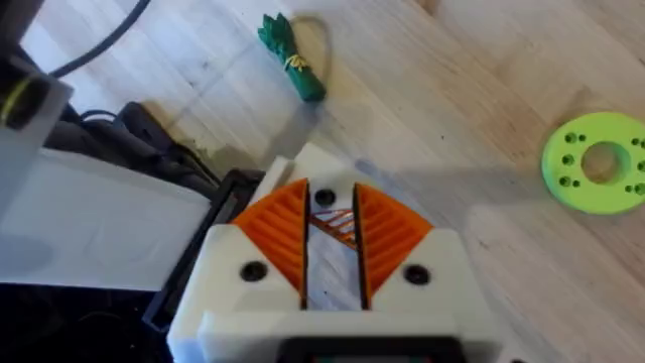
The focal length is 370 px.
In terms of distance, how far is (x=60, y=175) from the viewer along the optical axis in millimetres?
142

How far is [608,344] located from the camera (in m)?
0.333

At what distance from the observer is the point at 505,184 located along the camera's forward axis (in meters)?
0.349

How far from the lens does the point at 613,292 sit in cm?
33.2

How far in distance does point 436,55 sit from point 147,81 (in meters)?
0.321

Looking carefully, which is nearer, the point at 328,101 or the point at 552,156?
the point at 552,156

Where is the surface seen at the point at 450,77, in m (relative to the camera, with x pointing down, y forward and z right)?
(-0.097, 0.358, 0.121)

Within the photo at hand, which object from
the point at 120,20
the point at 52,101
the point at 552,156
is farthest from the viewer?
the point at 120,20

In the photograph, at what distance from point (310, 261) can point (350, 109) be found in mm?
164

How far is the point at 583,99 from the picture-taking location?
0.335 m

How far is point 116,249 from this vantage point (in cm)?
16.9

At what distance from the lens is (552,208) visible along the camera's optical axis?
34.1cm

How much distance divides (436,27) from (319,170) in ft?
0.783

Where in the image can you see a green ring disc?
[600, 160]

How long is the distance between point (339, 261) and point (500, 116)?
0.698 ft

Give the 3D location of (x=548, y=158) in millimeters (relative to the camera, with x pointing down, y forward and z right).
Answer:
(-16, 324, 196)

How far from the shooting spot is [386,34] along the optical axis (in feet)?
1.212

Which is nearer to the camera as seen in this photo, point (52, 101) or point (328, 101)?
point (52, 101)
